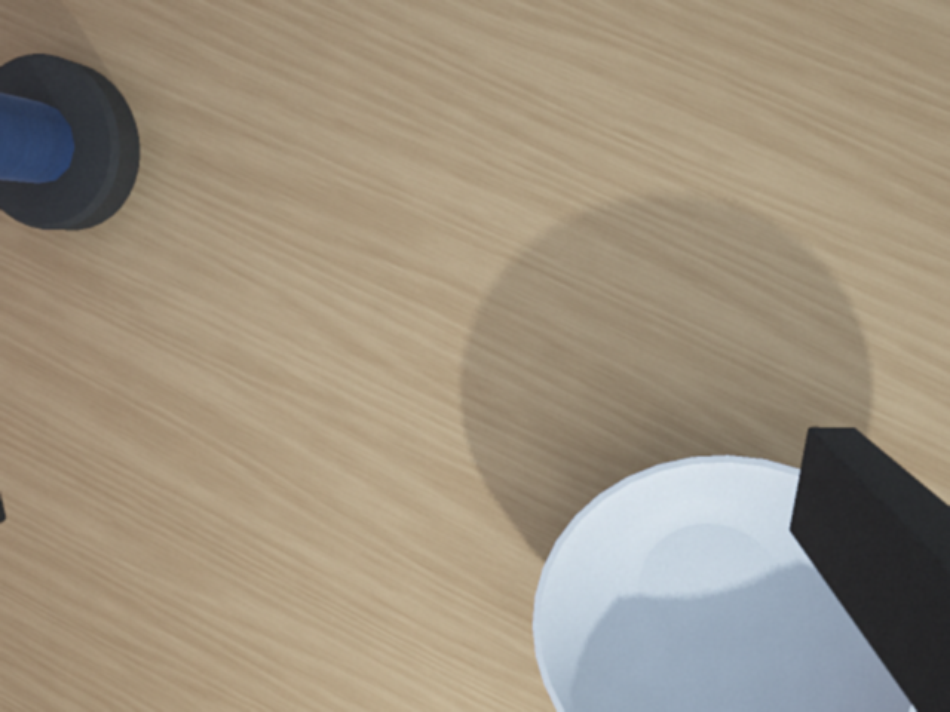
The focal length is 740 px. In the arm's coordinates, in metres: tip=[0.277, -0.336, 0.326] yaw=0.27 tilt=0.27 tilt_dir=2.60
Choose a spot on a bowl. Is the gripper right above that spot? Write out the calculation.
Bowl: pixel (699, 602)
Spot straight below the gripper: (557, 306)
Gap right in the image ≈ 0.077 m
Gap up in the image ≈ -0.147 m
Image right, in the arm's axes = (cos(yaw), sin(yaw)) = (cos(0.27), sin(0.27)) = (0.964, 0.267)
Image up, in the arm's axes = (-sin(yaw), cos(yaw)) = (-0.267, 0.964)
Move = gap right · image right + gap up · image up = 0.077 · (0.964, 0.267) + (-0.147) · (-0.267, 0.964) = (0.113, -0.121) m
Target = tip + move = (0.277, -0.336) + (0.113, -0.121) = (0.390, -0.457) m
Distance to move = √(0.113² + (-0.121)²) = 0.166 m
Lined up (within 0.02 m)? 0.166 ≥ 0.02, so no
